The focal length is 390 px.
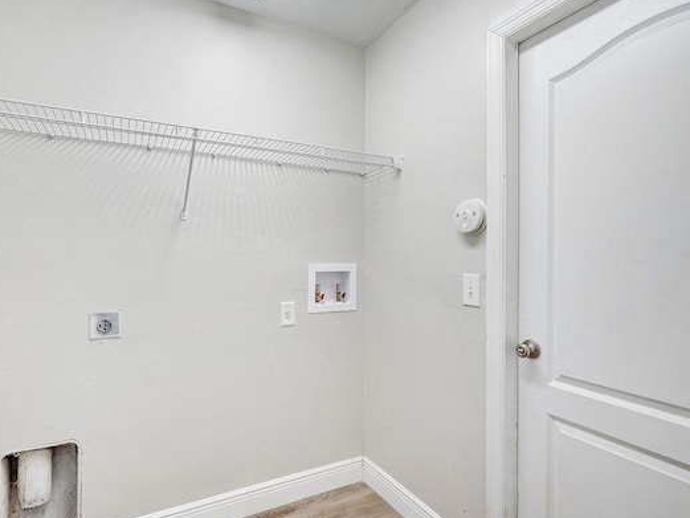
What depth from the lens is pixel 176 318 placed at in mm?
1639

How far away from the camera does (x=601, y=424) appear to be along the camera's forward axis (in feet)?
4.07

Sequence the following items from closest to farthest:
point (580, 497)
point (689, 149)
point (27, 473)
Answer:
1. point (27, 473)
2. point (689, 149)
3. point (580, 497)

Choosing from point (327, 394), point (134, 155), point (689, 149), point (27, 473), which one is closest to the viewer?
point (27, 473)

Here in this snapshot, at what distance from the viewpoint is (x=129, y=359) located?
1548mm

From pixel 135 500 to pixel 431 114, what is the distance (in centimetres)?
206

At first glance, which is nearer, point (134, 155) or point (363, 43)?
point (134, 155)

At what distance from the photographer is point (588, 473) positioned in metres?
1.28

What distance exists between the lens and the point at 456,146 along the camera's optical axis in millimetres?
1616

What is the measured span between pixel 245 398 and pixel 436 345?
0.91 m

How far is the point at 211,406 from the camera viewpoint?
173cm

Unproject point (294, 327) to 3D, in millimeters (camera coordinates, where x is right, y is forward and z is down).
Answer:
(-256, 1931, 343)

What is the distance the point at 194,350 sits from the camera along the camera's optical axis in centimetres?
168

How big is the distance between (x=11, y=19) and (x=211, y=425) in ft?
5.86

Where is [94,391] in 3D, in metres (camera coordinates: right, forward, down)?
(-1.00, 1.49, 0.53)

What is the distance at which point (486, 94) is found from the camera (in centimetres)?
148

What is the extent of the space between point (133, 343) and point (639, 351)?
5.74ft

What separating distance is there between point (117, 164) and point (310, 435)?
156 cm

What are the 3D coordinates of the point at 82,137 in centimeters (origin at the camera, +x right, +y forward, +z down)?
(-102, 145, -47)

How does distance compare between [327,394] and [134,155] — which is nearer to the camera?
[134,155]

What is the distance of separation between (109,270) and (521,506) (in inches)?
70.4

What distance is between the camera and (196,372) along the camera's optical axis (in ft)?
5.54

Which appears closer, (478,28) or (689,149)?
(689,149)
